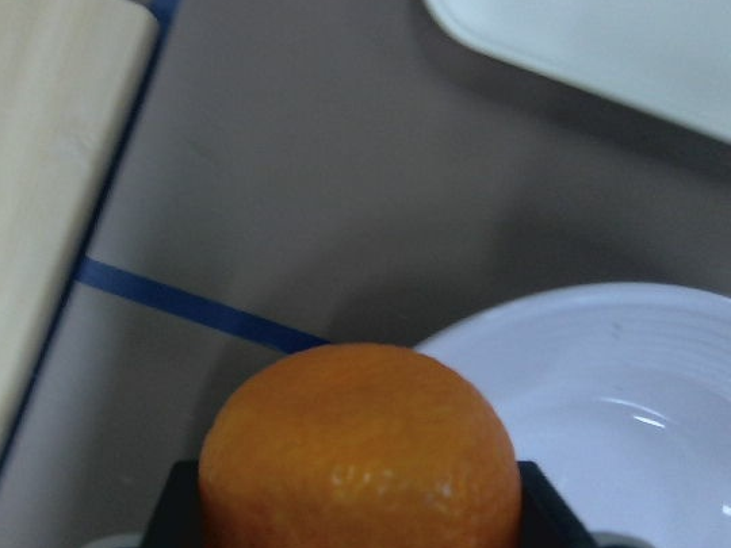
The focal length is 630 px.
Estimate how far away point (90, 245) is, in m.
0.237
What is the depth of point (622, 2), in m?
0.223
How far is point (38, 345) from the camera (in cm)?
23.6
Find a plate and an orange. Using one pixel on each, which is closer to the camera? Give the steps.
Plate: at (605, 378), depth ≈ 21.9 cm
Orange: at (359, 466), depth ≈ 12.4 cm
Depths: 12.4 < 21.9
Closer to the camera: orange
